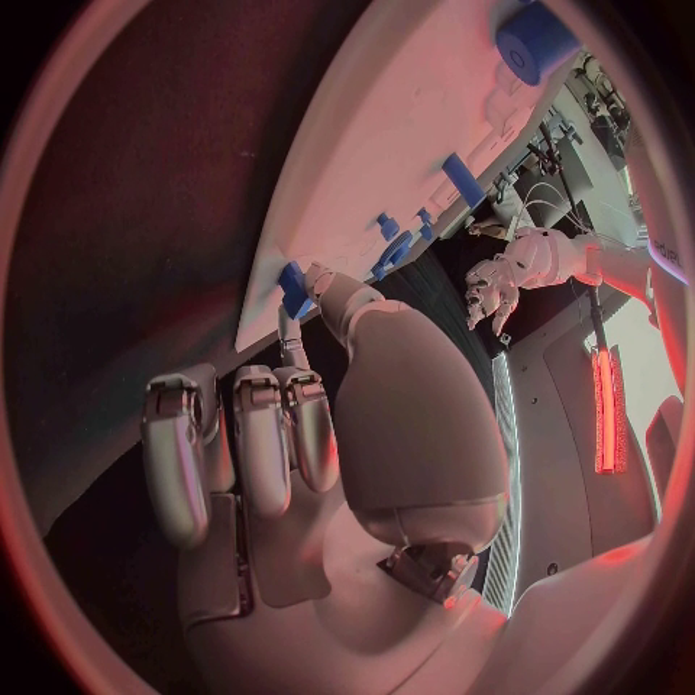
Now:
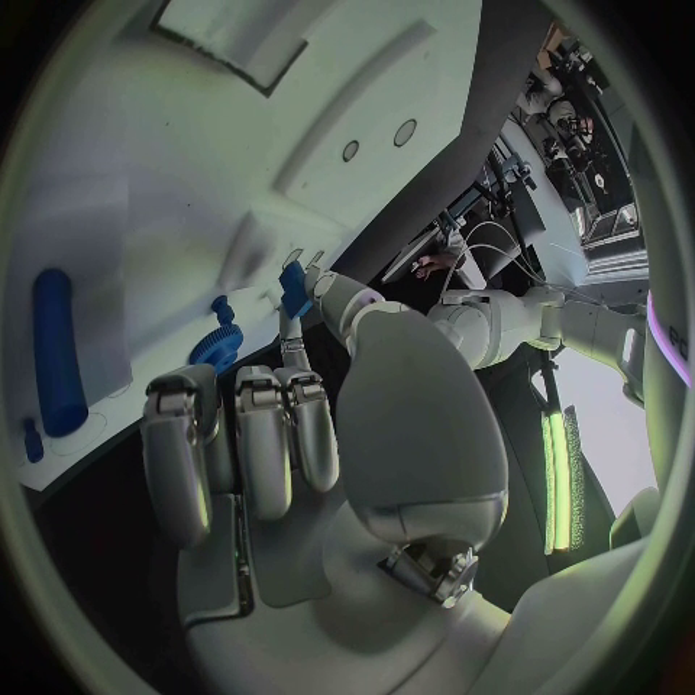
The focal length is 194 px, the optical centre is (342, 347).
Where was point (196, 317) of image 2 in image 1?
[412, 215]
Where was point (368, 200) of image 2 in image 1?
[483, 166]
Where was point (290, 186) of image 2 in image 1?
[475, 158]
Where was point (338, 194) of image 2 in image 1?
[480, 163]
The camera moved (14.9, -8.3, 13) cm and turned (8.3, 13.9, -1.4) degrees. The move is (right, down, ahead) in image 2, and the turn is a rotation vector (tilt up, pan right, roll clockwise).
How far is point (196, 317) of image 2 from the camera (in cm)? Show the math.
Match in image 1: (412, 215)
Lens distortion: too large to triangulate
Depth ≈ 12.4 cm
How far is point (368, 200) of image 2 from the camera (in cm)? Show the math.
Match in image 1: (483, 166)
Lens distortion: too large to triangulate
Depth ≈ 16.2 cm
